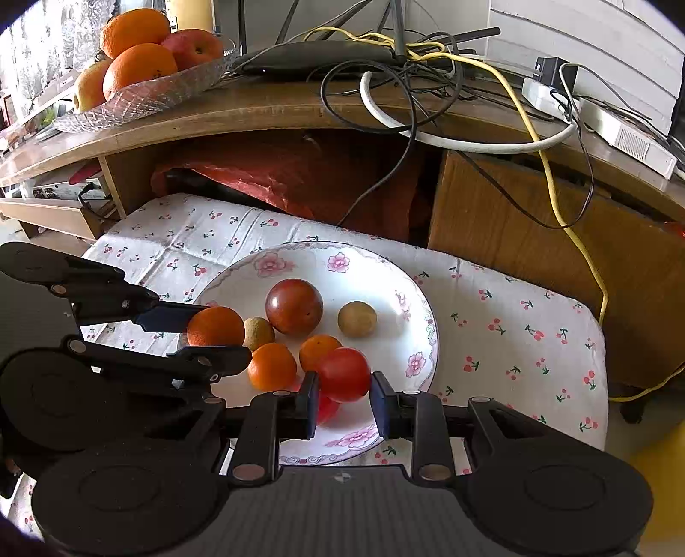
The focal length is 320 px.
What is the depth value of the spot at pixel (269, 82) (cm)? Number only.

28.6

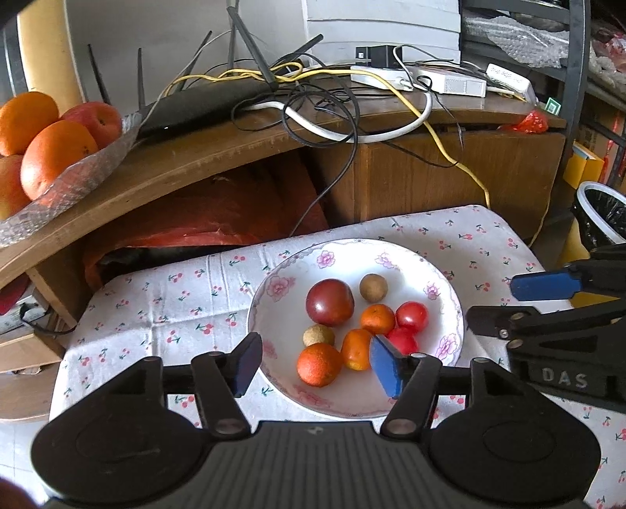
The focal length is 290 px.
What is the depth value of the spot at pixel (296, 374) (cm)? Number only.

22.3

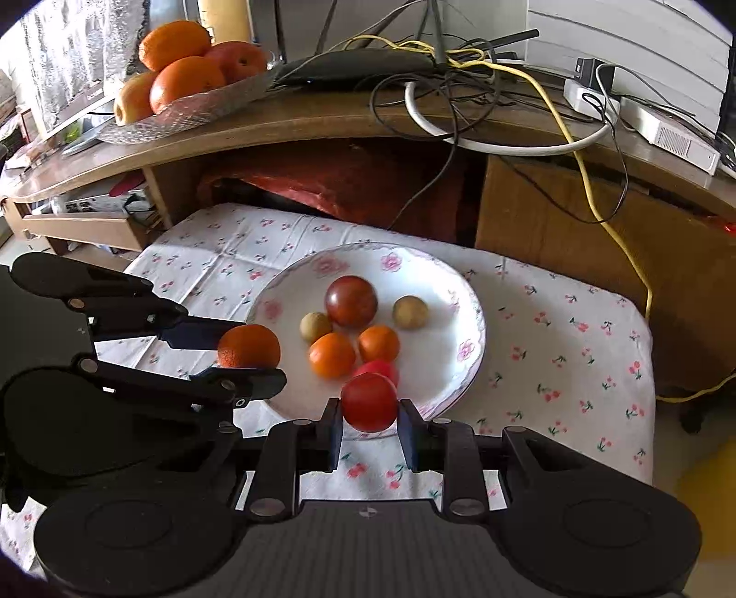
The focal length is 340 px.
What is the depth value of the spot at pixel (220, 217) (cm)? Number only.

41.1

